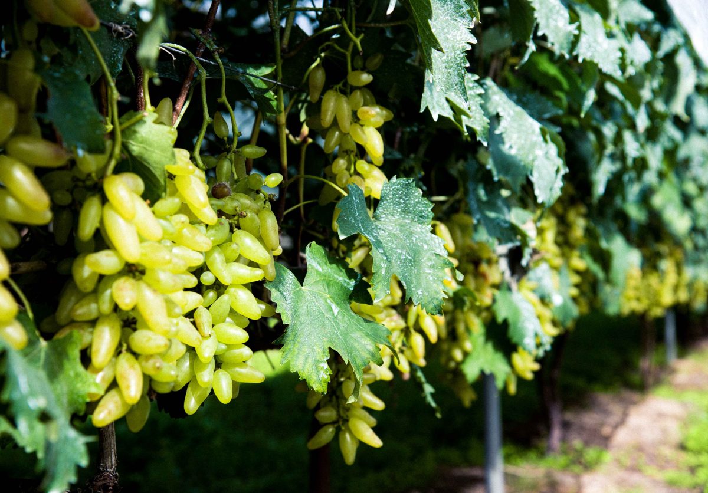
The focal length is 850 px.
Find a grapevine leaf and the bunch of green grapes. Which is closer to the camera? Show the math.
Grapevine leaf: at (324, 320), depth ≈ 76.0 cm
Bunch of green grapes: at (169, 283), depth ≈ 61.1 cm
Compare the depths: 61.1 < 76.0
Closer: bunch of green grapes
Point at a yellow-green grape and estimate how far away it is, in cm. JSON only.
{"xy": [36, 151], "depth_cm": 56.6}
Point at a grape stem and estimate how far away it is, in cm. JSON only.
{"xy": [112, 104], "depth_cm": 60.7}
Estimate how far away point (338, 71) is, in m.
0.91
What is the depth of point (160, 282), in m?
0.61
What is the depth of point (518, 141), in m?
1.04
